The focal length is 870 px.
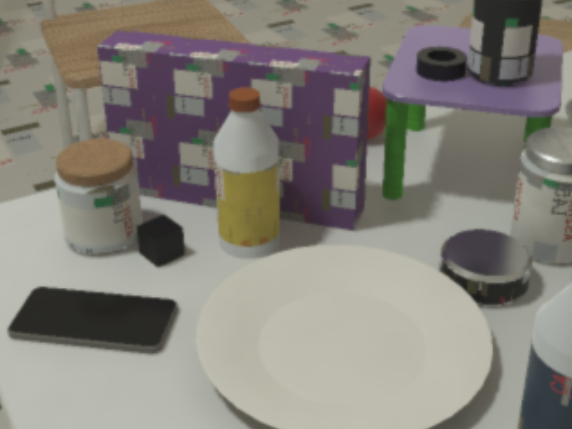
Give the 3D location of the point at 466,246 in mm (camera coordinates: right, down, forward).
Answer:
(174, 30, 855)

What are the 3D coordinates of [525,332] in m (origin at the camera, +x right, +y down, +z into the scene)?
(0.215, 0.105, 0.803)

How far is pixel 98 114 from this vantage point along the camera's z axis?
2.71 m

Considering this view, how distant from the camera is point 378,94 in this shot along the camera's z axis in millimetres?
1082

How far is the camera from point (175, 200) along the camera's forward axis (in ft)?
3.25

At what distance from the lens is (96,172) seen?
0.85 m

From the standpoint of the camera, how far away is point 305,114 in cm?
88.0

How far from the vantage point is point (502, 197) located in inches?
39.16

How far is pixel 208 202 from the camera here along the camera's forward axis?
978 mm

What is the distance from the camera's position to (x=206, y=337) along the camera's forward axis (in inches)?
30.25

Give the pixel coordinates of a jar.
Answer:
(558, 193)

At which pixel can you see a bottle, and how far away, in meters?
(248, 179), 0.847 meters
